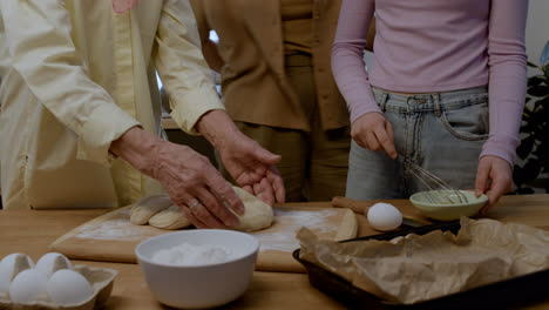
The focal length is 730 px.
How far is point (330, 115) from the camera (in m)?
2.084
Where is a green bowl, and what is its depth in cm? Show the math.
Position in the image: (448, 207)
Endpoints: (412, 203), (483, 204)
Span in the image = √((483 − 412)² + (204 − 203)²) = 71 px
True span ≈ 14.4 cm
Distance = focal length × true span / span in the image = 730 × 14.4 / 71 = 148.1 cm
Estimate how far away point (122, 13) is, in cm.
162.8
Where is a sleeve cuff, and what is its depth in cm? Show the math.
Position in the image: (102, 133)
Endpoints: (82, 159), (121, 109)
Span in the image = √((121 − 82)² + (159 − 109)²) = 63 px
True span ≈ 12.1 cm
Distance = focal length × true span / span in the image = 730 × 12.1 / 63 = 140.2 cm
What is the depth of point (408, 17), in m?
1.707
